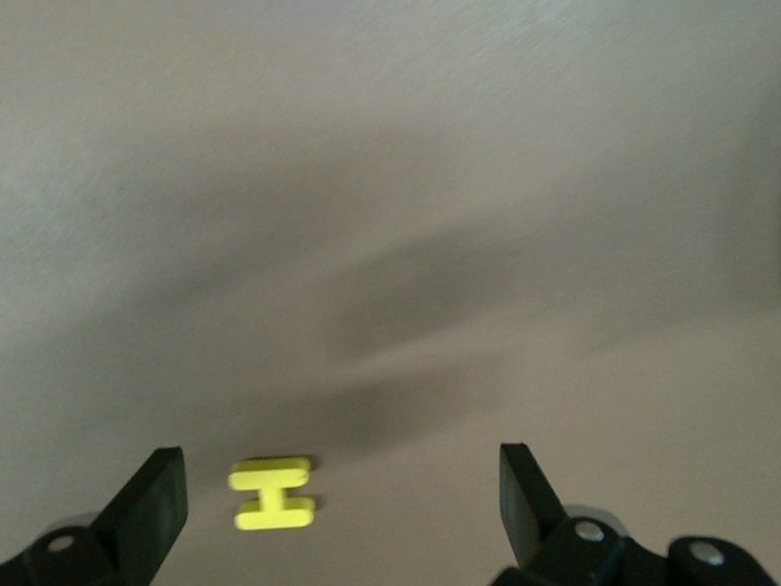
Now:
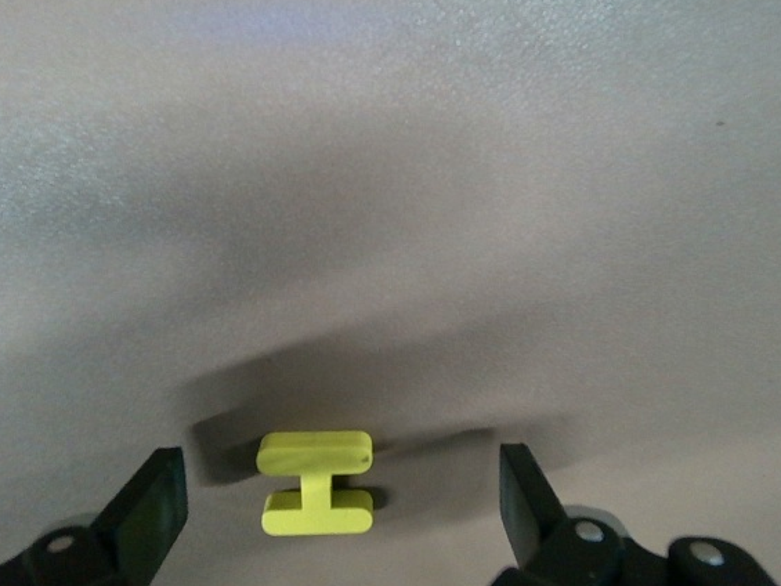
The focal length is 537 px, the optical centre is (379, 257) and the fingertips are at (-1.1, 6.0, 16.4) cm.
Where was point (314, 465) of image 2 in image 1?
[268, 482]
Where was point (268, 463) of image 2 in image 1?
[237, 482]
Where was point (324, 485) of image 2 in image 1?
[277, 495]
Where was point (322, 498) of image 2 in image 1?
[277, 503]
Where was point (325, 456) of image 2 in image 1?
[275, 476]
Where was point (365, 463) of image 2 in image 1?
[304, 479]
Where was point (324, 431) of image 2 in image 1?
[276, 458]
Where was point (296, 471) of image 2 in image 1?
[257, 487]
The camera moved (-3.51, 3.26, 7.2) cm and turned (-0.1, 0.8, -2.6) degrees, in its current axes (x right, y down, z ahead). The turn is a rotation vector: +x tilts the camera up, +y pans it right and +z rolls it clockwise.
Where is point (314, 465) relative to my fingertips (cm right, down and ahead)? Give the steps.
Match in image 1: (268, 482)
Lens distortion: small
Without the rotation = (268, 482) rotated by (0.1, -0.8, 2.6) degrees = (250, 476)
Disparity in x = 250 − 314 = -64 px
Pixels from centre = 250 − 379 = -129 px
Depth = (focal length × move right − pixels from centre × move ahead) ÷ disparity = (537 × (-3.51) − (-129) × 7.2) ÷ (-64) = (-1884.87 − (-928.8)) ÷ (-64) = -956.07 ÷ (-64) = 14.9 cm
Right of the camera = (x − centre x) × depth ÷ focal length = (314 − 379) × 14.9 ÷ 537 = -1.8 cm
Down from the camera = (y − centre y) × depth ÷ focal length = (465 − 257) × 14.9 ÷ 537 = 5.8 cm
Offset = (right, down, depth) − fingertips = (-1.8, 5.8, 14.9) − (-1.1, 6.0, 16.4) = (-0.7, -0.2, -1.5) cm
Between the fingers? yes
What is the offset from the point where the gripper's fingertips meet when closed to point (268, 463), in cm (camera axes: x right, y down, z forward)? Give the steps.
Match in image 1: (237, 482)
Lens distortion: small
Without the rotation = (237, 482) rotated by (0.1, -0.8, 2.6) degrees = (219, 475)
Disparity in x = 219 − 268 = -49 px
Pixels from centre = 219 − 379 = -160 px
Depth = (focal length × move right − pixels from centre × move ahead) ÷ disparity = (537 × (-3.51) − (-160) × 7.2) ÷ (-49) = (-1884.87 − (-1152)) ÷ (-49) = -732.87 ÷ (-49) = 15.0 cm
Right of the camera = (x − centre x) × depth ÷ focal length = (268 − 379) × 15.0 ÷ 537 = -3.1 cm
Down from the camera = (y − centre y) × depth ÷ focal length = (463 − 257) × 15.0 ÷ 537 = 5.8 cm
Offset = (right, down, depth) − fingertips = (-3.1, 5.8, 15.0) − (-1.1, 6.0, 16.4) = (-2.0, -0.2, -1.4) cm
Between the fingers? maybe
